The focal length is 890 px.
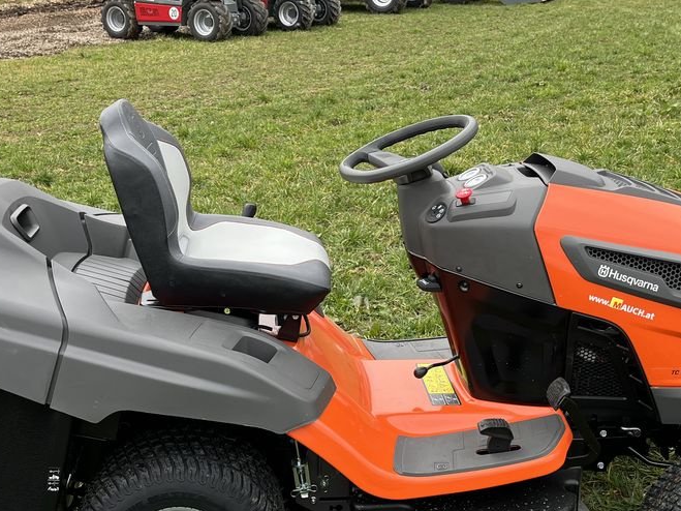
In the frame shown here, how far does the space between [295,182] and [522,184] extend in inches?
151

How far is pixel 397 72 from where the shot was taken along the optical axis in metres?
10.4

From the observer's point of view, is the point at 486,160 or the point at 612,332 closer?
the point at 612,332

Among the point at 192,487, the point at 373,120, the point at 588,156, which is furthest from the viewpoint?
the point at 373,120

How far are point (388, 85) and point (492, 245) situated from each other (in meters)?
7.65

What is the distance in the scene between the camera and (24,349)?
204cm

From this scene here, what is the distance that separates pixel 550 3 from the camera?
56.3 ft

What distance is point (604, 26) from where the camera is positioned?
12806 mm

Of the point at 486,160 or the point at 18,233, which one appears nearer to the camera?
the point at 18,233

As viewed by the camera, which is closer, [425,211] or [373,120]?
[425,211]

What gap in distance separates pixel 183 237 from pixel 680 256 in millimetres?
1313

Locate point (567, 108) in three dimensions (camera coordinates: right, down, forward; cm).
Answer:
(199, -128, 796)

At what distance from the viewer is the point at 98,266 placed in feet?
8.30

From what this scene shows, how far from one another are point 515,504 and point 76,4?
21057 mm

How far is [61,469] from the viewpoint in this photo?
7.13 ft

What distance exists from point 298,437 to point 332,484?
235 millimetres

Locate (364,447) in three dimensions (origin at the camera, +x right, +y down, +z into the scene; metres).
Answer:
(0.06, 0.50, 2.30)

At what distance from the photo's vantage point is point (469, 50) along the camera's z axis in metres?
11.7

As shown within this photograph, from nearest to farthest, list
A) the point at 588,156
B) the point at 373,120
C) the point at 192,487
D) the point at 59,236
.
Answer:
1. the point at 192,487
2. the point at 59,236
3. the point at 588,156
4. the point at 373,120

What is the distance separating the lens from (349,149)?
22.6 feet

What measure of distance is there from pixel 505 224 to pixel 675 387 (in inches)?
24.3

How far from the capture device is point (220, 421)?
7.04 ft

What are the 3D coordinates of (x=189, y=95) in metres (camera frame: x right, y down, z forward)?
(-1.63, -1.71, 9.71)
